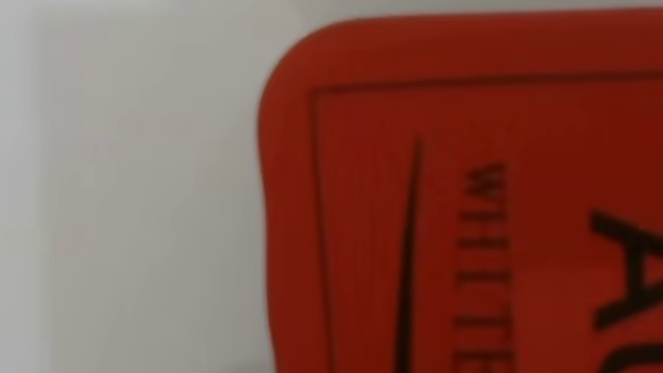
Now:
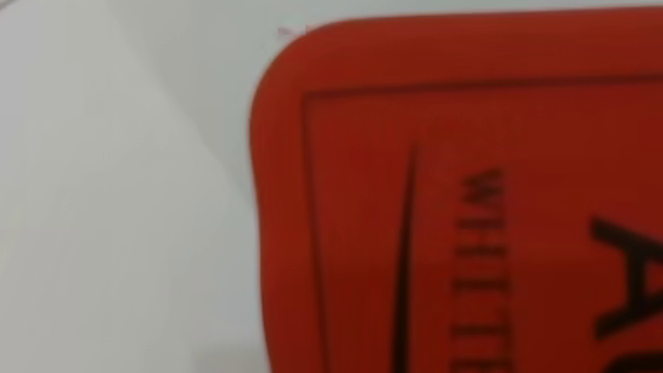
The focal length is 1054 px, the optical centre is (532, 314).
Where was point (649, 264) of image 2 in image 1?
moved
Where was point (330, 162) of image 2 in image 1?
moved
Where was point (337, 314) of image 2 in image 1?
moved
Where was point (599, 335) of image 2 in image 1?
moved
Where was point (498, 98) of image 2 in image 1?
moved
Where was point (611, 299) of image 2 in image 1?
moved
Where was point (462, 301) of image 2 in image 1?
moved
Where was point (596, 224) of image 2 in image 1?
moved
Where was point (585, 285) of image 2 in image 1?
moved
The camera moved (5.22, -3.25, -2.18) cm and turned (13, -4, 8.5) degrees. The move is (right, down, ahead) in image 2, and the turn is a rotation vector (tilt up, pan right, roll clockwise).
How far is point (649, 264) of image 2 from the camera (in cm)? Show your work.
In image 1: it moved, so can't triangulate
Estimated depth ≈ 8.9 cm
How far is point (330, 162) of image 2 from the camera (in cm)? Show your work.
In image 1: it moved, so can't triangulate
Estimated depth ≈ 8.7 cm
